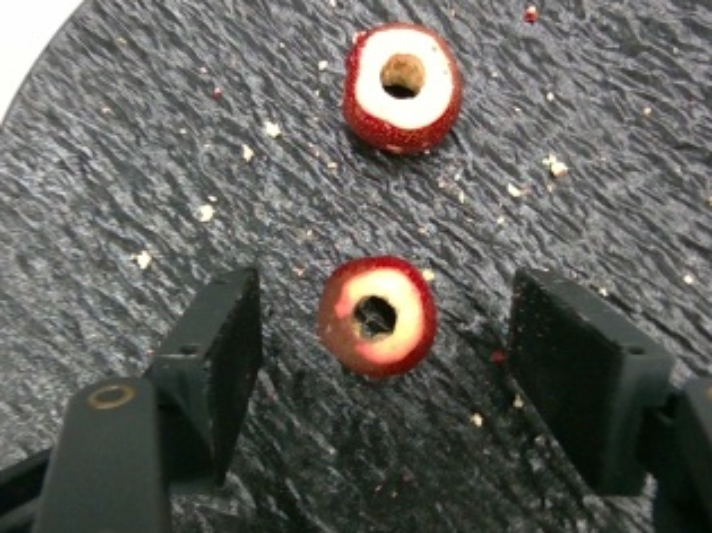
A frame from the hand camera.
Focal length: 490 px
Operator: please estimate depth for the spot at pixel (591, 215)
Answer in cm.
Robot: 12.7 cm
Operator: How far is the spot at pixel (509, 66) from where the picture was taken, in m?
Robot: 0.132 m
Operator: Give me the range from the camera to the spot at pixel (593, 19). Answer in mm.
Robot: 127 mm
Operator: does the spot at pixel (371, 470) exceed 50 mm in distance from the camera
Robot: Yes
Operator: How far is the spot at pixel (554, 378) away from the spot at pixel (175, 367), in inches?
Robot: 2.5 in
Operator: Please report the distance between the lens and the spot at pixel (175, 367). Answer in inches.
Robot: 2.6 in
